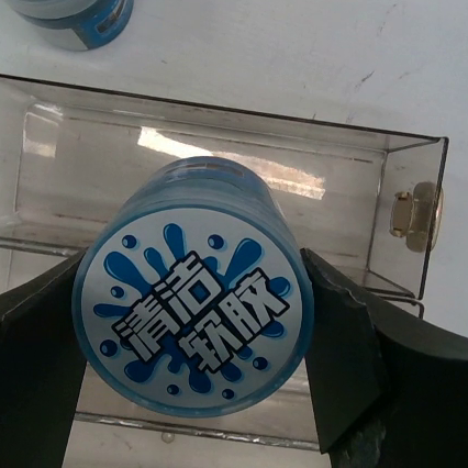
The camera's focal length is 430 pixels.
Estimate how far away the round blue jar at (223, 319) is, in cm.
11.2
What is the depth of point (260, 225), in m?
0.104
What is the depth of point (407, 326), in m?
0.081
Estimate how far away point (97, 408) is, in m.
0.267
